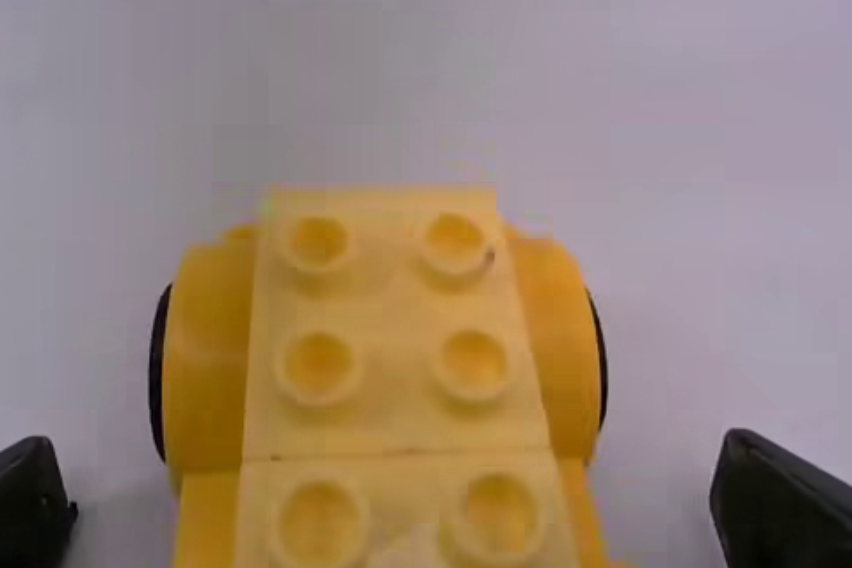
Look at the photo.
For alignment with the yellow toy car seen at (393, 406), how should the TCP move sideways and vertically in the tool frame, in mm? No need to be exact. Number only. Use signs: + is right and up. (0, 24)
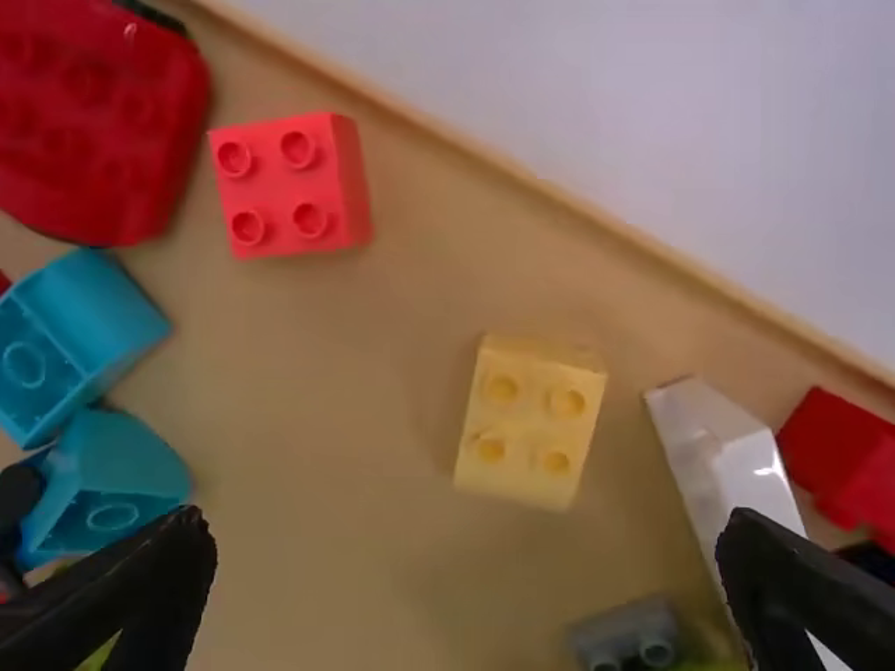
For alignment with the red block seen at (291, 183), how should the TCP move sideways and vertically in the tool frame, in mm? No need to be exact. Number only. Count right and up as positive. (-41, 49)
